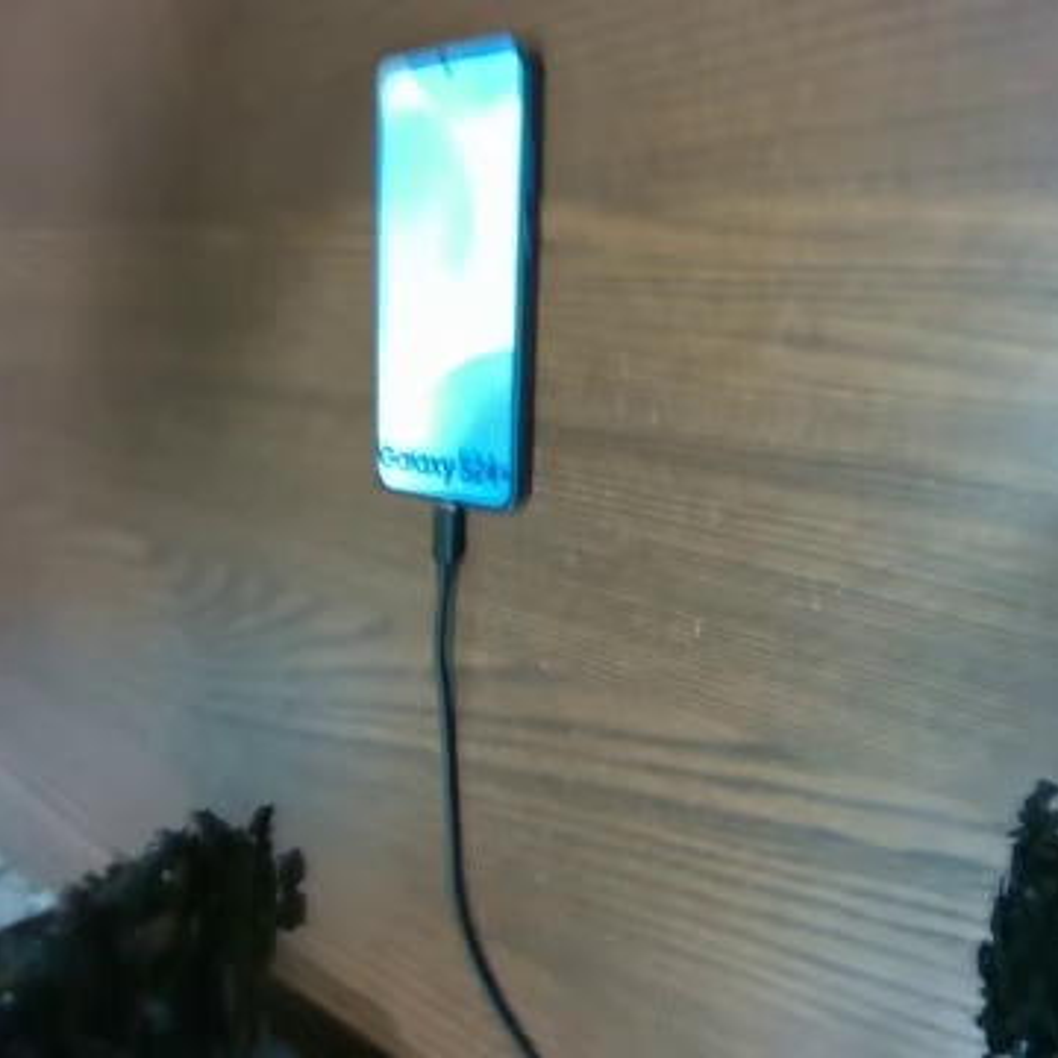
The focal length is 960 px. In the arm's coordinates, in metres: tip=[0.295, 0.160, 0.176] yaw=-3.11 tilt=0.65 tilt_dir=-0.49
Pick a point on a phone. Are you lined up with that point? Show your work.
Phone: pixel (459, 86)
Spot straight below the gripper: (1040, 589)
Offset right in the picture ~ -0.199 m
Offset up in the picture ~ 0.158 m
Picture right, in the arm's axes = (cos(yaw), sin(yaw)) = (cos(-3.11), sin(-3.11)) = (-1.000, -0.032)
Picture up, in the arm's axes = (-sin(yaw), cos(yaw)) = (0.032, -1.000)
Move = offset right * picture right + offset up * picture up = -0.199 * (-1.000, -0.032) + 0.158 * (0.032, -1.000) = (0.204, -0.152) m
Target = tip + move = (0.295, 0.160) + (0.204, -0.152) = (0.499, 0.008) m
Length of the move = sqrt(0.204**2 + (-0.152)**2) = 0.254 m
Lined up (within 0.02 m)? 0.254 >= 0.02, so no
